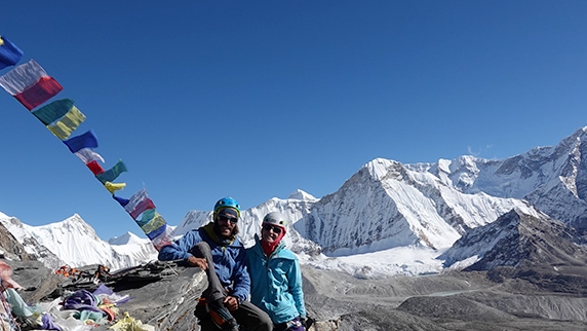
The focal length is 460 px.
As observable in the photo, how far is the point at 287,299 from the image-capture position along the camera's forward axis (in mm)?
6818

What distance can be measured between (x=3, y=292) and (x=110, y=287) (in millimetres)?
2190

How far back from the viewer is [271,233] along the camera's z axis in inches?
270

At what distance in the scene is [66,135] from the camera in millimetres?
9160

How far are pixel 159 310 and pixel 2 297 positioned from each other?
1940 mm

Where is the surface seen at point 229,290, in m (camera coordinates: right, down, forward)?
(-1.02, 1.97, 7.09)

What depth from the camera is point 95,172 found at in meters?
10.6

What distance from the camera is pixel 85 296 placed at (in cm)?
614

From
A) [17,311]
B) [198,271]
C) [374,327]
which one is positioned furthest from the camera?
[374,327]

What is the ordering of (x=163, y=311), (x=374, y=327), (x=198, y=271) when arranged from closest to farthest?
(x=163, y=311) → (x=198, y=271) → (x=374, y=327)

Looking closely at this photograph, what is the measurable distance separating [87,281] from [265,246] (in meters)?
3.62

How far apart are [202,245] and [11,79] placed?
4.66 m

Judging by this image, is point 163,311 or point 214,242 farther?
point 214,242

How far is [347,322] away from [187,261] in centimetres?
5294

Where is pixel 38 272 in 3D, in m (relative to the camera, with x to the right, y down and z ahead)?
(-5.23, 2.20, 8.76)

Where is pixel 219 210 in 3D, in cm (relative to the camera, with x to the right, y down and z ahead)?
(-120, 72, 722)

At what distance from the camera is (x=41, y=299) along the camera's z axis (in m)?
6.53

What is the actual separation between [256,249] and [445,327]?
73.5 meters

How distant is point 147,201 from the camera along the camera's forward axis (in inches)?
477

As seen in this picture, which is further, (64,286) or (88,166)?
(88,166)

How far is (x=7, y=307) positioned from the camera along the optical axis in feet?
16.1

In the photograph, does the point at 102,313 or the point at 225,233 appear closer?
the point at 102,313

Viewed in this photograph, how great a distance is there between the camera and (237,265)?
284 inches
